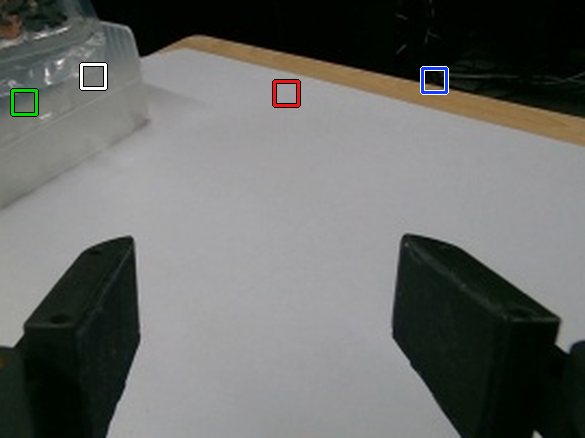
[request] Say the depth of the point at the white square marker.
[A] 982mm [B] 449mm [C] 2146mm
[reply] B
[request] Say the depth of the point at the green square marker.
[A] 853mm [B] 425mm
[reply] B
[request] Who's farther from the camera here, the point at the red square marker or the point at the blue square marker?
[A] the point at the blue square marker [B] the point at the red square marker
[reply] A
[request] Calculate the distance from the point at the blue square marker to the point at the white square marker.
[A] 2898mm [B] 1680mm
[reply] B
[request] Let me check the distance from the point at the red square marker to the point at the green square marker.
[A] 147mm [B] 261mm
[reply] B
